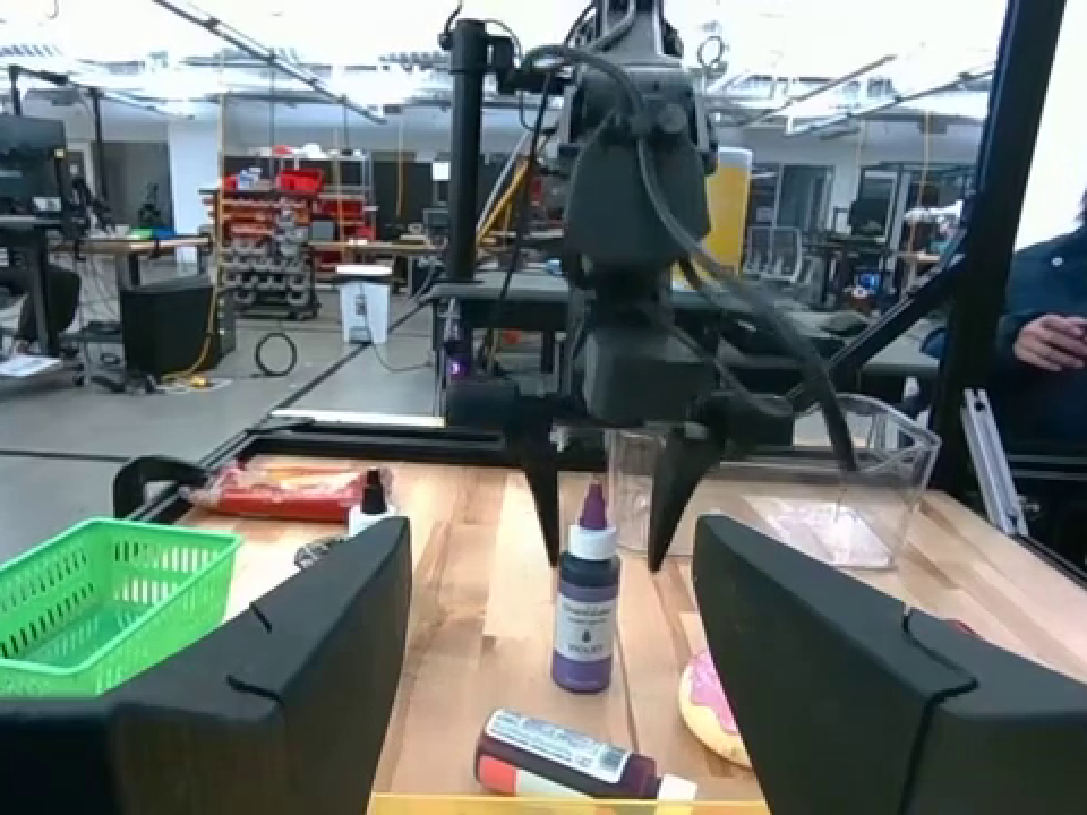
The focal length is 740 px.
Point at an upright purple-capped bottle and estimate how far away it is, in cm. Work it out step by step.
Position in the image: (585, 601)
Endpoints: (579, 694), (596, 482)
Span in pixels = √((596 − 579)² + (694 − 482)²) = 213 px
Real span ≈ 12.1 cm
Distance from the camera = focal length × real span ÷ span in pixels = 740 × 12.1 ÷ 213 = 42.0 cm
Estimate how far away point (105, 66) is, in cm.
474.9
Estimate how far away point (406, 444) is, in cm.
79.3
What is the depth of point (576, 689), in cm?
41.2
